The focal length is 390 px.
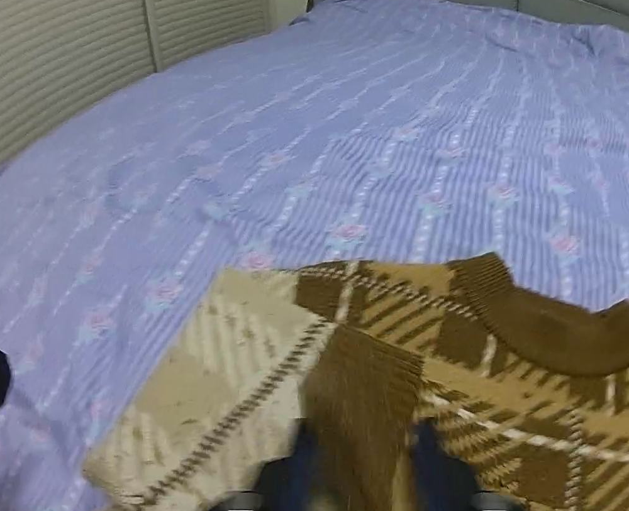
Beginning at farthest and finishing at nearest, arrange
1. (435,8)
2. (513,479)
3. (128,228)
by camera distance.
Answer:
(435,8), (128,228), (513,479)

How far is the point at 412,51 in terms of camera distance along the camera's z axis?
27.92 inches

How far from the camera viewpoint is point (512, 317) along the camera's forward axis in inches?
7.52

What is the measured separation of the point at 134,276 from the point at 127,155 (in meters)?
0.238

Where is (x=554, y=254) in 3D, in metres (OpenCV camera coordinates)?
(0.162, -0.007, 0.228)

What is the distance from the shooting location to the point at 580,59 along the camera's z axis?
78.5cm

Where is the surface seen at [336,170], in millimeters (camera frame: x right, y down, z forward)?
(17, -72, 321)

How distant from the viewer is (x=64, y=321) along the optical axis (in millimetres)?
244

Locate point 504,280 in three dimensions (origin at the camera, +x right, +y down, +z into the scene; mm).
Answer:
(110, 12, 206)

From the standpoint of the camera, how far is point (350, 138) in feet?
1.207

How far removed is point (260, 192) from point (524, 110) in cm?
36.3

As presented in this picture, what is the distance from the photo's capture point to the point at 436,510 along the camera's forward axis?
7.0 cm

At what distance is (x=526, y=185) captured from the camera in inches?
11.38

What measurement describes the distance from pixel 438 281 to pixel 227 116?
1.212 ft

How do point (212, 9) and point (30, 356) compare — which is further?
point (212, 9)

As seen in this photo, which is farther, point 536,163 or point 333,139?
point 333,139

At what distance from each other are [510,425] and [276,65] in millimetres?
711

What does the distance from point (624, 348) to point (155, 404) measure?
0.261m

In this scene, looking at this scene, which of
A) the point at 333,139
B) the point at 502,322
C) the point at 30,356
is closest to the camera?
the point at 502,322

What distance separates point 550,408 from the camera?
0.474 feet

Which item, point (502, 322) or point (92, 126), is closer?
point (502, 322)

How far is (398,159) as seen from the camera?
326mm

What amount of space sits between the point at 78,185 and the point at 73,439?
0.318m
